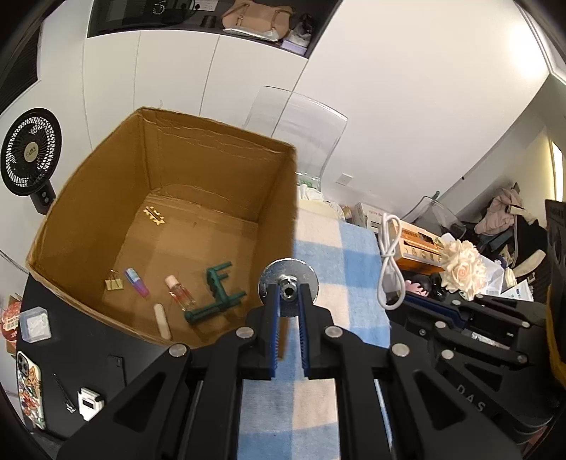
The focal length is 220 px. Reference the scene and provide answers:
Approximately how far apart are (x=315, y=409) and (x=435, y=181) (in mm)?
1706

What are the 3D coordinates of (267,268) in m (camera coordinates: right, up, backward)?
(-0.013, -0.022, -0.133)

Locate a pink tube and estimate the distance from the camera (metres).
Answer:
(136, 281), 0.292 metres

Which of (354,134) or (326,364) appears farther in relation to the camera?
(354,134)

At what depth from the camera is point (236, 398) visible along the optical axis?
49 mm

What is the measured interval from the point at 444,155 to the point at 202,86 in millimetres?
1573

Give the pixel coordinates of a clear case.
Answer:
(35, 323)

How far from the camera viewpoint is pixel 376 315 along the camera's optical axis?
47.2 centimetres

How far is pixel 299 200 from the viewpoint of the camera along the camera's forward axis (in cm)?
99.8

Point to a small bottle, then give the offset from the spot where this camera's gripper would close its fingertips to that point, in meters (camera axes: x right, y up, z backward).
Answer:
[180, 291], offset (-0.181, -0.063, -0.196)

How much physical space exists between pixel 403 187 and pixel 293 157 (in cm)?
146.6

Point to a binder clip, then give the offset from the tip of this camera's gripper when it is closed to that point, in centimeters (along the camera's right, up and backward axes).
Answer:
(113, 285), offset (-30.0, -5.5, -14.6)

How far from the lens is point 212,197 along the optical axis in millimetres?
423

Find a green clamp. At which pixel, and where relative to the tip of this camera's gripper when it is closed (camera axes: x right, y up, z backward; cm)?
(215, 294), offset (-11.7, -6.3, -19.7)

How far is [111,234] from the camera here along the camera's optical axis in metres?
0.28

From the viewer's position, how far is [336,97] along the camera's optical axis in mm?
926

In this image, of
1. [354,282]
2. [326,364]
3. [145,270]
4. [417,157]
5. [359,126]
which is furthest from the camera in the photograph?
[417,157]

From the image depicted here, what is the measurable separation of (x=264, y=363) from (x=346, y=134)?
1.26m

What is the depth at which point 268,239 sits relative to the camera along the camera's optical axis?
1.082 ft

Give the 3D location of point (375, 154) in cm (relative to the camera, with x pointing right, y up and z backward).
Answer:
(54.5, 49.9, -122.1)

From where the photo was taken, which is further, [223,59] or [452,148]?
[452,148]

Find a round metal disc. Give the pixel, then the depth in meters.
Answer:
[288, 274], 0.135 meters

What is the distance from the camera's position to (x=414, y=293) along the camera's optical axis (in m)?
0.15
